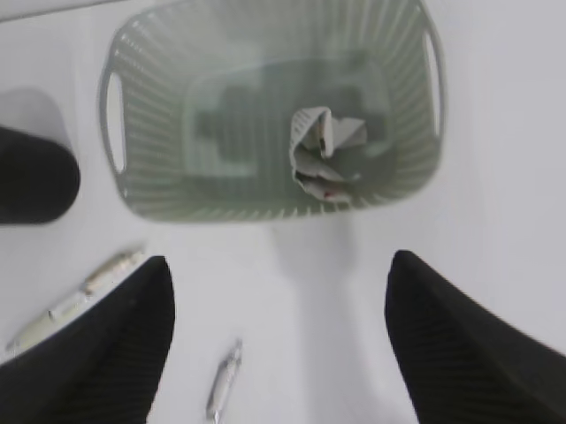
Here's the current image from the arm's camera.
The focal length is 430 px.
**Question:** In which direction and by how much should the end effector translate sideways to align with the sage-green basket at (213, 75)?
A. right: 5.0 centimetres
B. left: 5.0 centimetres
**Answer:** B.

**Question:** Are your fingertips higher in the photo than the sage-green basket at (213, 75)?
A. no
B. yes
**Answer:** A.

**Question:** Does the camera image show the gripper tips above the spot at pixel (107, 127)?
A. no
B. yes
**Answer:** A.

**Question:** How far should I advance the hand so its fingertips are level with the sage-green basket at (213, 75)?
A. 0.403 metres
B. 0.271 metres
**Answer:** B.

